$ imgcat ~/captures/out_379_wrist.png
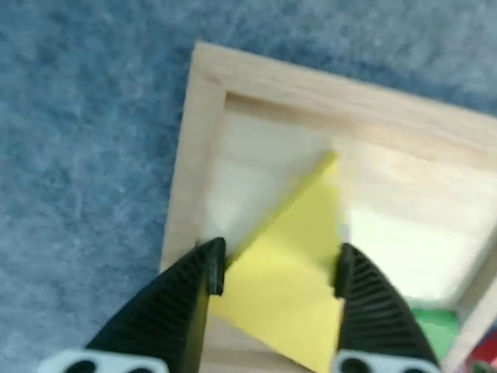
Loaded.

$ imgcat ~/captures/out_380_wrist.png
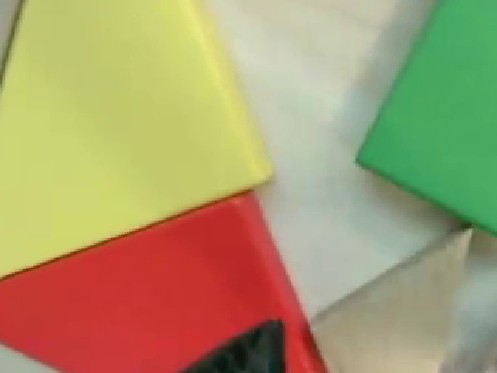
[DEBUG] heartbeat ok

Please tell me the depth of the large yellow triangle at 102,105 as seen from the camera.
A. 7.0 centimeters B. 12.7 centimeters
B. 12.7 centimeters

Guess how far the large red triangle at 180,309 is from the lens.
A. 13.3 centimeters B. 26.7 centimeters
A. 13.3 centimeters

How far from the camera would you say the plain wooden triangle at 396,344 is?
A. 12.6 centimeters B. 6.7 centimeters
A. 12.6 centimeters

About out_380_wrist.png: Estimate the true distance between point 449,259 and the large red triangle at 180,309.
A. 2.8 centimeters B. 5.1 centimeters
B. 5.1 centimeters

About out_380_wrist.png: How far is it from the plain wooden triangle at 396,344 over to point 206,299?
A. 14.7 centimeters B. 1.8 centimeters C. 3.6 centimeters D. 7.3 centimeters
C. 3.6 centimeters

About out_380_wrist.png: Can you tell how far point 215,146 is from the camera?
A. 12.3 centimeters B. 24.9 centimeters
A. 12.3 centimeters

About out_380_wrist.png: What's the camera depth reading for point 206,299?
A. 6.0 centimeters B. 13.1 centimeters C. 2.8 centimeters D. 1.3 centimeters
B. 13.1 centimeters

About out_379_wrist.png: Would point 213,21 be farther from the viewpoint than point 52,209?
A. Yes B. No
B. No

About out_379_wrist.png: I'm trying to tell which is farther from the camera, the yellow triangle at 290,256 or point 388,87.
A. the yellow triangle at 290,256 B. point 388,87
A. the yellow triangle at 290,256

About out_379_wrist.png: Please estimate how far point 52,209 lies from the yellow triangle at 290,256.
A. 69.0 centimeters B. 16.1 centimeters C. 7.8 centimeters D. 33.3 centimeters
C. 7.8 centimeters

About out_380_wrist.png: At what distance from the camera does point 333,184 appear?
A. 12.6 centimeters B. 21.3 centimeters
A. 12.6 centimeters

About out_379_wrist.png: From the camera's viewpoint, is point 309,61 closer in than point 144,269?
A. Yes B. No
A. Yes

